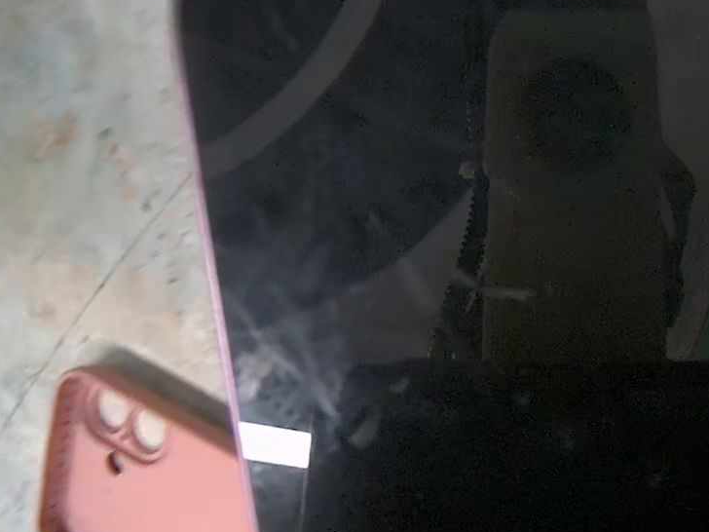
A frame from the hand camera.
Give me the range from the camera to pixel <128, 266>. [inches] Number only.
10.5

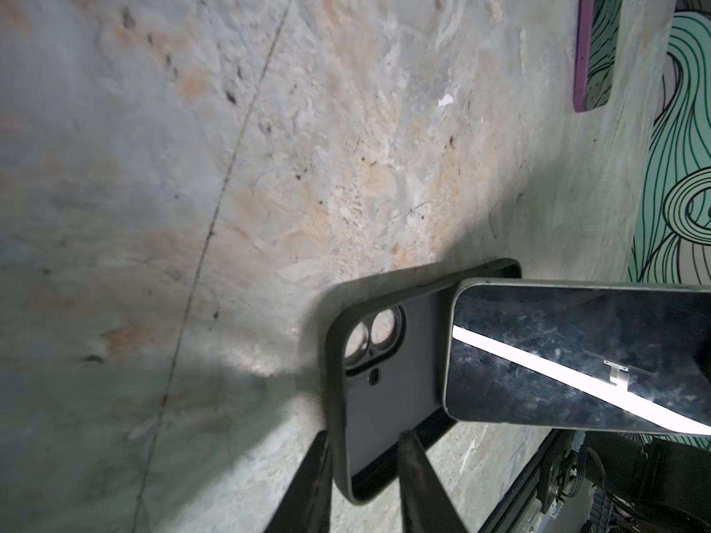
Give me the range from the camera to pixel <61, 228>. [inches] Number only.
2.5

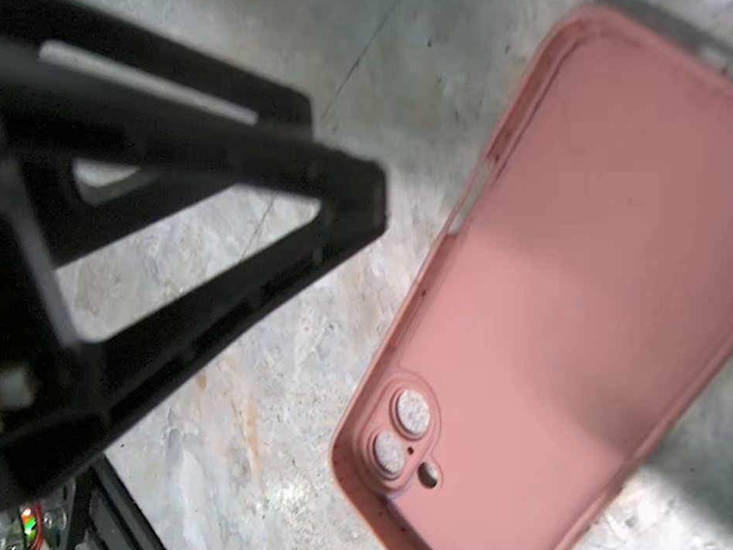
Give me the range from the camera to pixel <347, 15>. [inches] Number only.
7.2

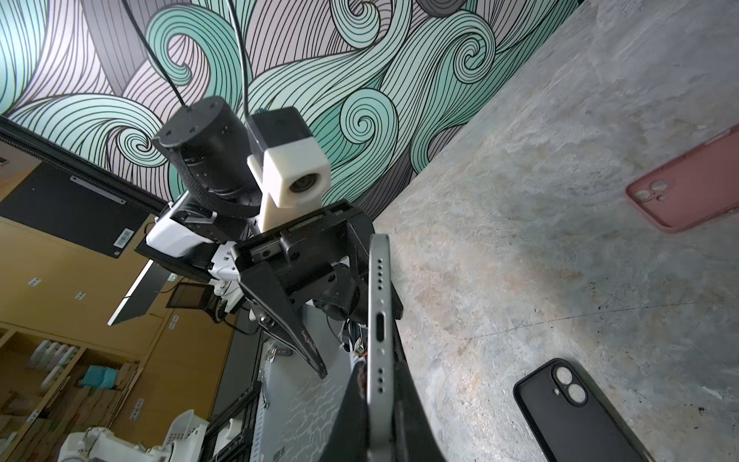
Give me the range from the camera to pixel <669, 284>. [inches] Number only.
10.5

